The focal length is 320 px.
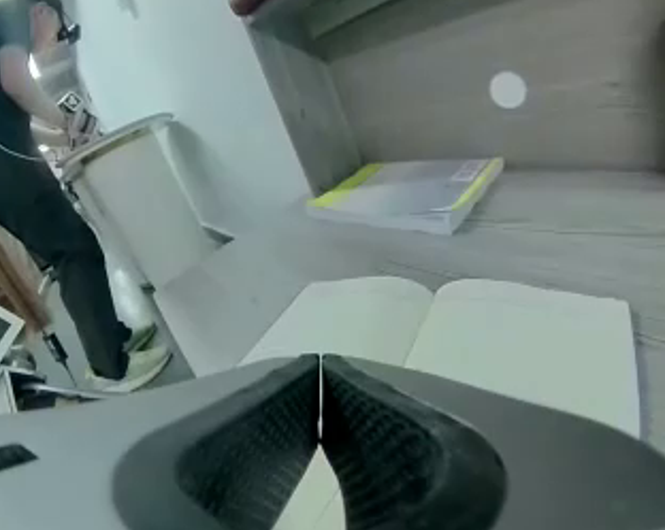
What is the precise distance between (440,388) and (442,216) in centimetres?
27.5

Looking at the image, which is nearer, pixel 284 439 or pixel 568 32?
pixel 284 439

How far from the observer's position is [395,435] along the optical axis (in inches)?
3.24

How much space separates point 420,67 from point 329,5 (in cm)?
18.2

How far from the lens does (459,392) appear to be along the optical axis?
9.1cm

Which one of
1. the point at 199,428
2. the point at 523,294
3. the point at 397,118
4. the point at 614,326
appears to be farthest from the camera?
the point at 397,118

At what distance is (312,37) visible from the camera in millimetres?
471

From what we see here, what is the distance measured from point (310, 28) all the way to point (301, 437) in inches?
23.00

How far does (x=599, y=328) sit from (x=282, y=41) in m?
0.556

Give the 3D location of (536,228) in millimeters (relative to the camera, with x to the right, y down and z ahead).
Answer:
(201, -29, 288)

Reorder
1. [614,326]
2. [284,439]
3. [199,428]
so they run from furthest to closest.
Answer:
[614,326], [284,439], [199,428]

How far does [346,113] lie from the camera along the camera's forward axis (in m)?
0.550

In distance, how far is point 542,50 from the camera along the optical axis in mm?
279

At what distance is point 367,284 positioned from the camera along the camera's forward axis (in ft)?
1.054

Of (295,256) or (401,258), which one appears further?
(295,256)

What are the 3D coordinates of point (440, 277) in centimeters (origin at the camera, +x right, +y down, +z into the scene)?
(9.8, 1.3, 29.0)

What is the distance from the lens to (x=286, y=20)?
1.433ft

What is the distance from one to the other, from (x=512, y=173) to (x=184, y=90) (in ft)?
3.691

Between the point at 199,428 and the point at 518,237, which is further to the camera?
the point at 518,237

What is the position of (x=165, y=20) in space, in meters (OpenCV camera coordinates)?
(-0.577, -0.805, 0.809)

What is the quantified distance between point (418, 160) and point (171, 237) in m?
0.909

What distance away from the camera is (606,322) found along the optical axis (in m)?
0.180

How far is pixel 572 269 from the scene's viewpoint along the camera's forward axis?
23.1cm
